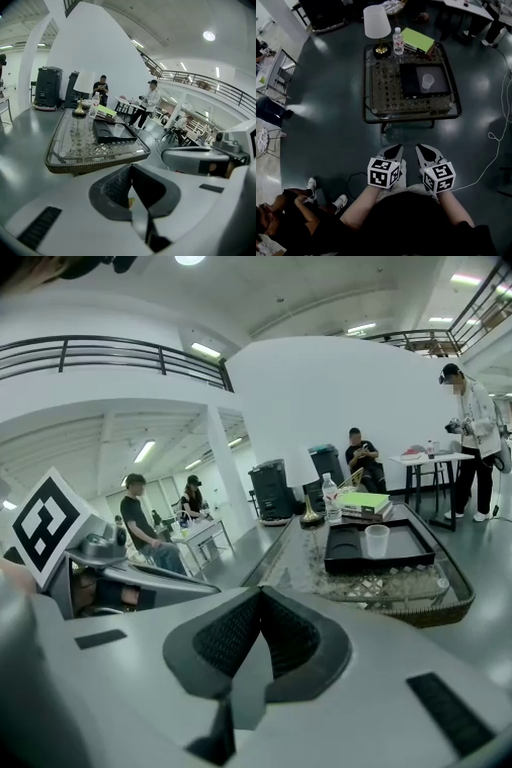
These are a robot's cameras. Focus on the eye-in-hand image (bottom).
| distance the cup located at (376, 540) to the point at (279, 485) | 2.03 m |
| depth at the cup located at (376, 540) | 0.34 m |
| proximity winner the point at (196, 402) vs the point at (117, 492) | the point at (196, 402) |
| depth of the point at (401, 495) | 1.99 m |
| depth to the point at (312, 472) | 0.66 m |
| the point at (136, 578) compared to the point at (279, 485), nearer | the point at (136, 578) |
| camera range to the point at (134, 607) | 0.09 m |
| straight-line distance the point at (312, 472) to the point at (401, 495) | 2.56 m |
